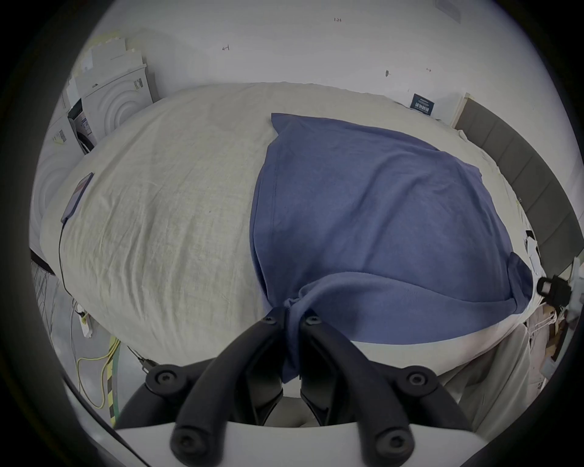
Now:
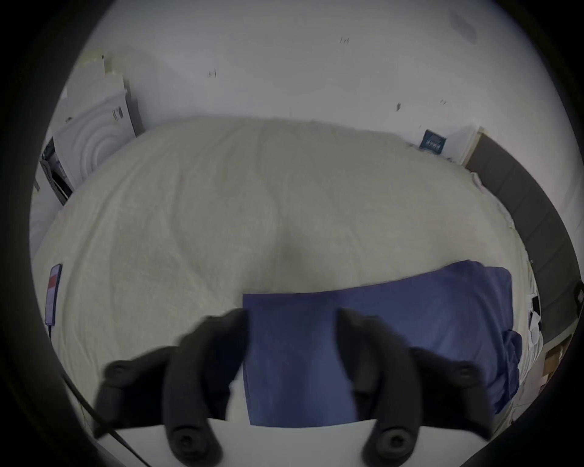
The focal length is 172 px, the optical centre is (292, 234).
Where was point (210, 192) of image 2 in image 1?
[237, 106]
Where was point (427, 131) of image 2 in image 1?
[415, 95]
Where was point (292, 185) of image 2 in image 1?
[294, 103]
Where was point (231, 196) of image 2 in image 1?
[252, 106]
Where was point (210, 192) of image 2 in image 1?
[236, 106]
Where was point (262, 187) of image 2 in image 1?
[273, 103]
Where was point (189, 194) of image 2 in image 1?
[220, 108]
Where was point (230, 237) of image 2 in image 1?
[253, 117]
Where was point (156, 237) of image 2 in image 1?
[197, 124]
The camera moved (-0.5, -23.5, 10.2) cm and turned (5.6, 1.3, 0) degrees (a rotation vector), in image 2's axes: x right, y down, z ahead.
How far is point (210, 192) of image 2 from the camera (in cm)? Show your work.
In image 1: (236, 106)
Lens distortion: too large to triangulate
Estimated depth ≈ 30.4 cm
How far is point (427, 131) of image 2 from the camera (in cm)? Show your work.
In image 1: (415, 95)
Lens distortion: too large to triangulate
Estimated depth ≈ 68.2 cm
